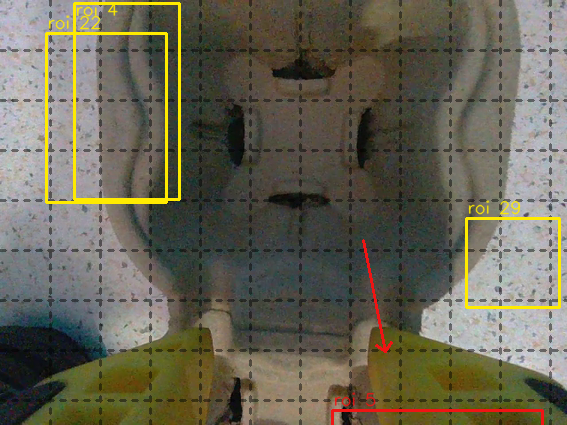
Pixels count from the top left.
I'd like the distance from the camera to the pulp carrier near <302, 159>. ~130 mm.
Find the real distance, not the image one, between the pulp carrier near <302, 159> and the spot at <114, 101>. ~65 mm.
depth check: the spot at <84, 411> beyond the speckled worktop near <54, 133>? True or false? False.
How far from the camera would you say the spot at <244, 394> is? ~142 mm.
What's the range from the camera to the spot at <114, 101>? ~89 mm.
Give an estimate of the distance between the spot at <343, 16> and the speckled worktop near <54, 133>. ~159 mm.
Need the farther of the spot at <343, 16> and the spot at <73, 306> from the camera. The spot at <73, 306>.
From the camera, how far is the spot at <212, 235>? ~109 mm.
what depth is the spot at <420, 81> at ~98 mm.
